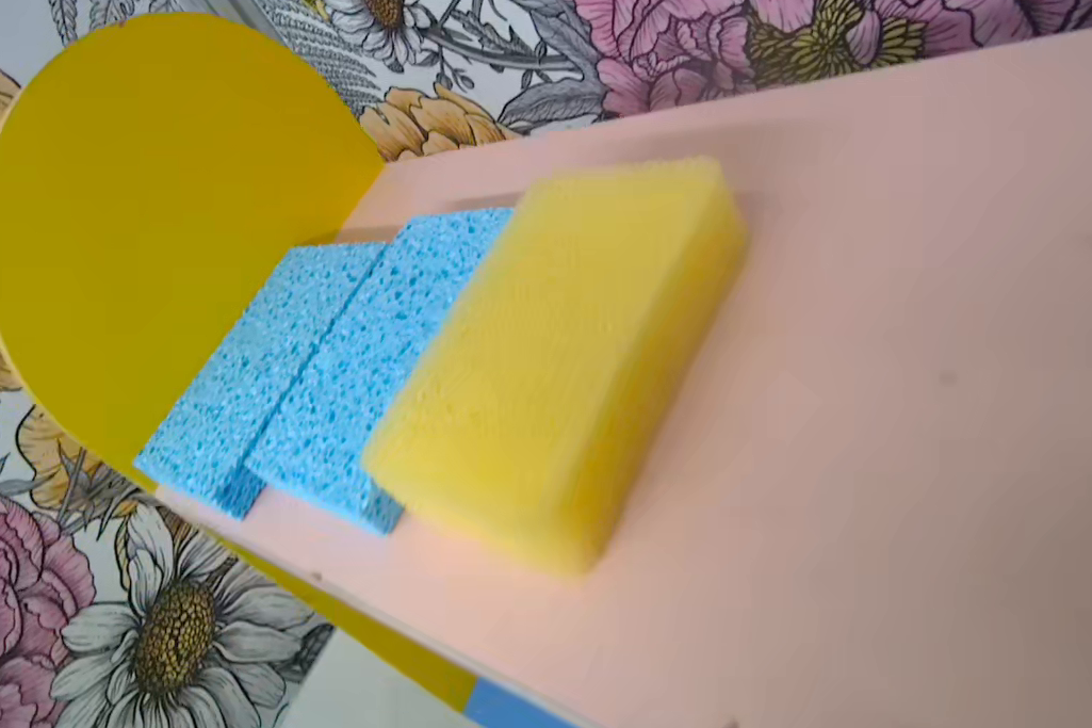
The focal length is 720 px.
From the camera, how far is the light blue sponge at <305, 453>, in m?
0.244 meters

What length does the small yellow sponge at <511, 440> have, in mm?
112 millimeters

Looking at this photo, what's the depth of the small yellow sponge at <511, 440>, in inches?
6.9 inches

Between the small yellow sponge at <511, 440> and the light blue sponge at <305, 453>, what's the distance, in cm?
9.5 centimeters

